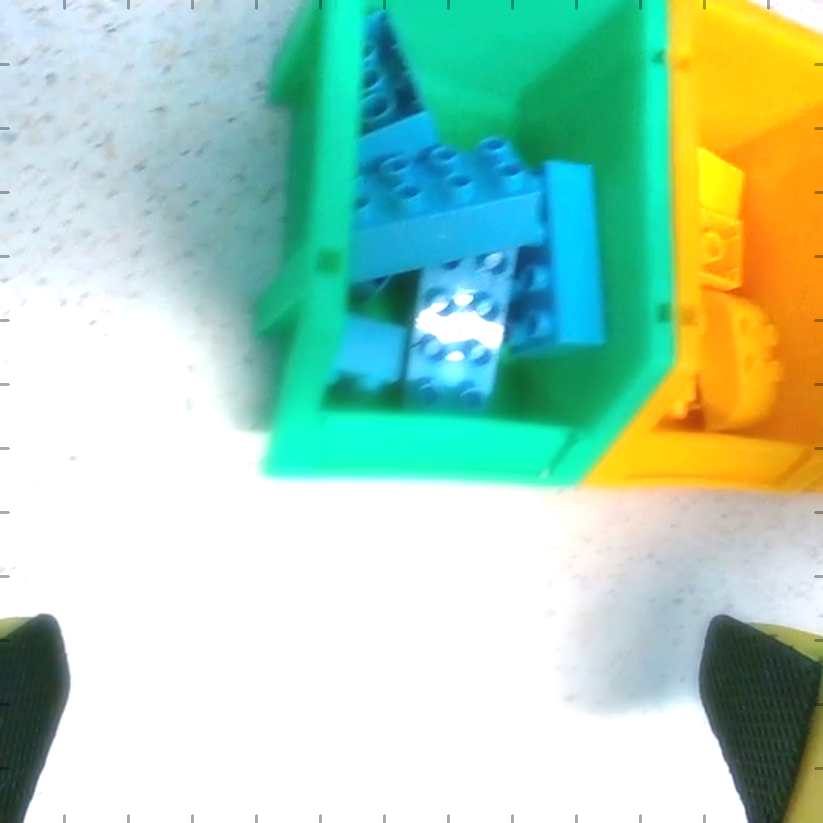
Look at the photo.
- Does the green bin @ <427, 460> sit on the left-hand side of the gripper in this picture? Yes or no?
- no
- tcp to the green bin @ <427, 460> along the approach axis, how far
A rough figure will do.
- about 13 cm
